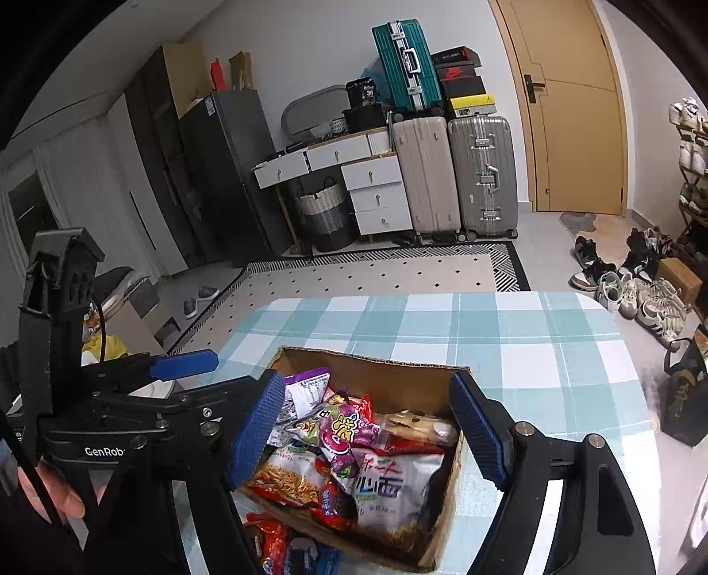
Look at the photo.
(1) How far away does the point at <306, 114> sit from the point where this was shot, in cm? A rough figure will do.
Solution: 160 cm or so.
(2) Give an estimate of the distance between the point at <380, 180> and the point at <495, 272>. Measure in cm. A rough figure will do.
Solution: Straight line: 82 cm.
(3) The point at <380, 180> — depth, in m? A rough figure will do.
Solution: Close to 1.46 m.
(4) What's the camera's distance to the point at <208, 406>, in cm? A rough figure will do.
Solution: It's roughly 11 cm from the lens.
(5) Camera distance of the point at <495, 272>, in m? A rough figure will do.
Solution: The camera is 1.20 m from the point at <495, 272>.
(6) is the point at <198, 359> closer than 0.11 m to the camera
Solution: No.
